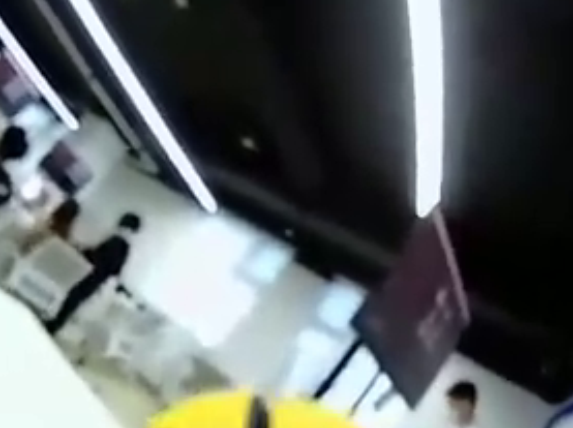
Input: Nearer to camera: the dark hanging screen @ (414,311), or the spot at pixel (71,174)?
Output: The dark hanging screen @ (414,311).
